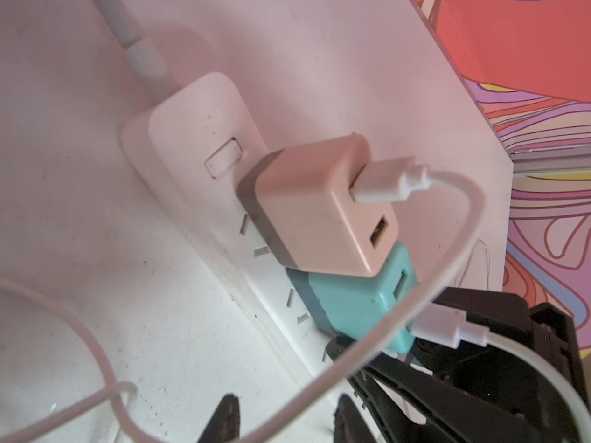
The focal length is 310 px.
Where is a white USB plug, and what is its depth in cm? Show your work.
Position in the image: (380, 183)
Opposite edges: (352, 186), (430, 175)
Apparent size = √((430 - 352)² + (186 - 175)²) = 79 px
Actual size ≈ 2.0 cm
Depth = focal length · actual size / apparent size = 310 · 2.0 / 79 = 7.8 cm
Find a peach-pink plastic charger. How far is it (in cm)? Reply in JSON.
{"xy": [317, 211], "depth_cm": 9.4}
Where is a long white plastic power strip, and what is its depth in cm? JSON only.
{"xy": [193, 125], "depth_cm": 10.5}
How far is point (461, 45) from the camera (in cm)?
35.6
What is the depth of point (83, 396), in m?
0.108
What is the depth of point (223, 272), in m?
0.133
